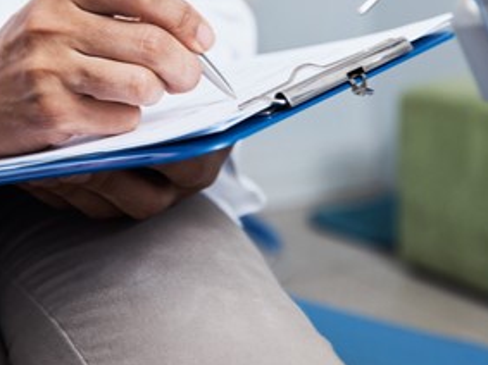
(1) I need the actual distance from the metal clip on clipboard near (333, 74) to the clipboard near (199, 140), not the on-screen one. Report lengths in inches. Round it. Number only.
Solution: 3
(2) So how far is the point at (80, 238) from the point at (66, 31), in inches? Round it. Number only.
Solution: 6
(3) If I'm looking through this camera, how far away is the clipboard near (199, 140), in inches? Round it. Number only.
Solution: 30
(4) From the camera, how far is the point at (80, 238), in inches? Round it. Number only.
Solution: 36
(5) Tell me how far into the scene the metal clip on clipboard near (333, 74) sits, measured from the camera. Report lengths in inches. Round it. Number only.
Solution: 31
